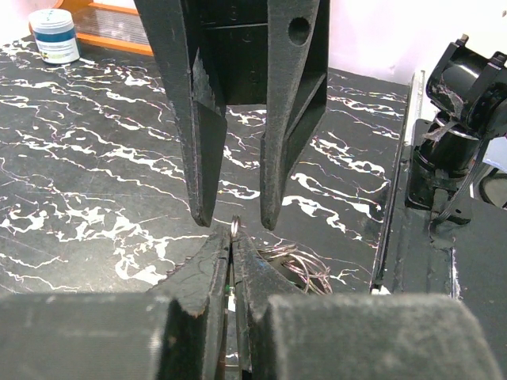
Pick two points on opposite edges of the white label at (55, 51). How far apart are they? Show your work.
True size ≈ 5.9 cm
Endpoints: (40, 52), (77, 50)
Size in pixels = √((77 - 40)² + (52 - 50)²) = 37 px
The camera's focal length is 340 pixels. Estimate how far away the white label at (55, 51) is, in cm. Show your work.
Depth = focal length · true size / size in pixels = 340 · 5.9 / 37 = 54.2 cm
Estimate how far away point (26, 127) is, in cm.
44.8
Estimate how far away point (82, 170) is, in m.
0.394
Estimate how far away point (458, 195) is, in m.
0.384
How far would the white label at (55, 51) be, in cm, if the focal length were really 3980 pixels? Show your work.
Depth = focal length · true size / size in pixels = 3980 · 5.9 / 37 = 634.6 cm
